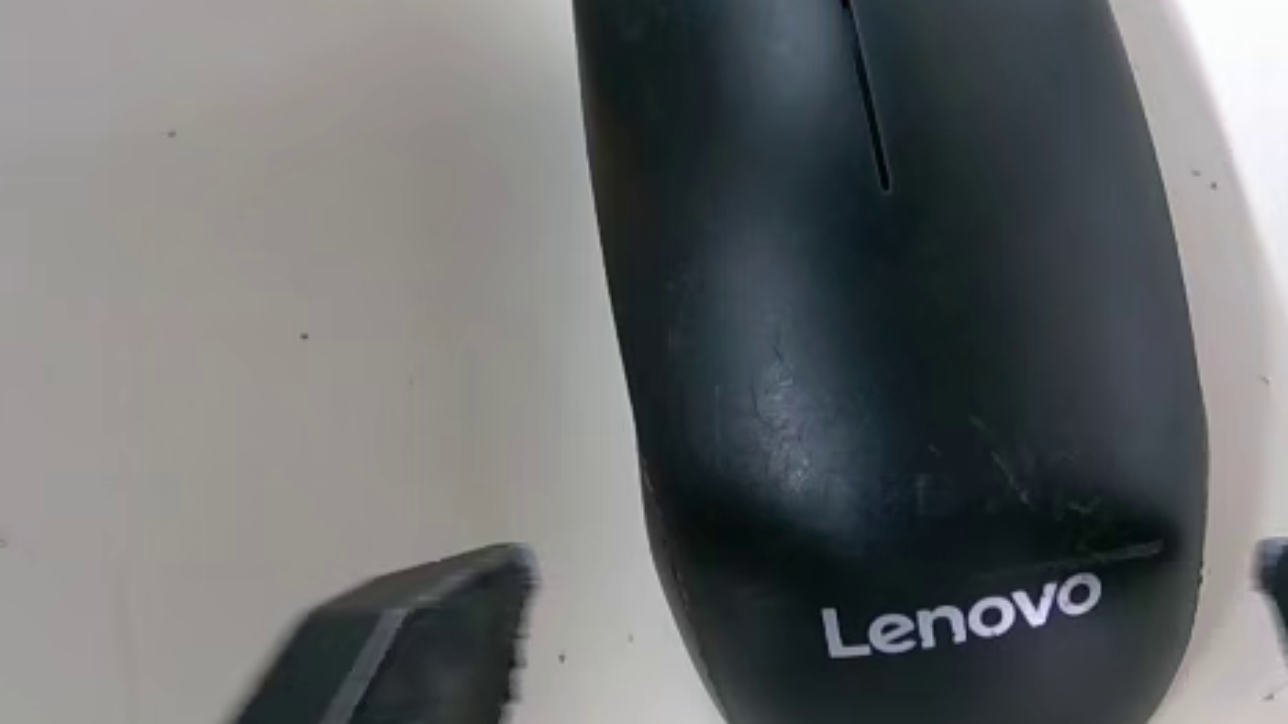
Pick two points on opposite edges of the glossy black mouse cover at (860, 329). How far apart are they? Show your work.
Real size: about 5.8 cm
Edge pixels: (625, 367), (1179, 278)
Size in pixels = sqrt((1179 - 625)^2 + (367 - 278)^2) = 561 px
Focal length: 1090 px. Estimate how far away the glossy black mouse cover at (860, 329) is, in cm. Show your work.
Distance = focal length * real size / size in pixels = 1090 * 5.8 / 561 = 11.3 cm
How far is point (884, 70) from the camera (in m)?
0.109
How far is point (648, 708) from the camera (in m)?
0.123
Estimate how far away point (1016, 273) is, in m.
0.104
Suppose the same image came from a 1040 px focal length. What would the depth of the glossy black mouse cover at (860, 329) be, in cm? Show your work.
Distance = focal length * real size / size in pixels = 1040 * 5.8 / 561 = 10.8 cm
